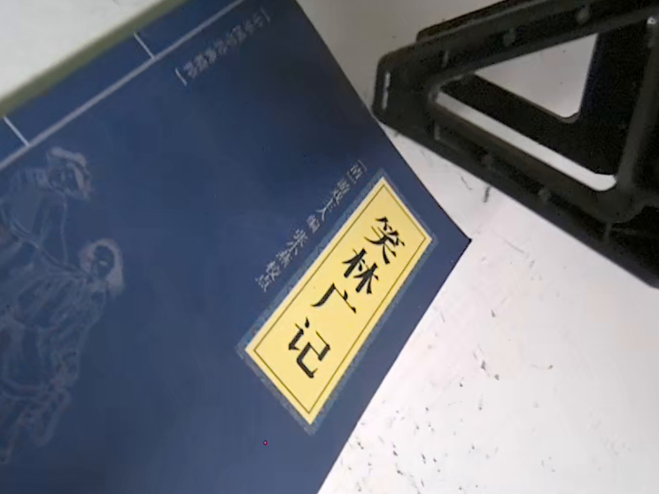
Q1. Width of the yellow label at 307,343 please. Measure in millimetres. Return JSON.
A1. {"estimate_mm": 31}

Q2. Calculate the distance from the angled navy book at 112,317 to the yellow label at 307,343. Measure in millimetres. Return JSON.
A2. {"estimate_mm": 64}

Q3. which is deeper the angled navy book at 112,317 or the yellow label at 307,343
Return JSON.
A3. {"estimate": "yellow label"}

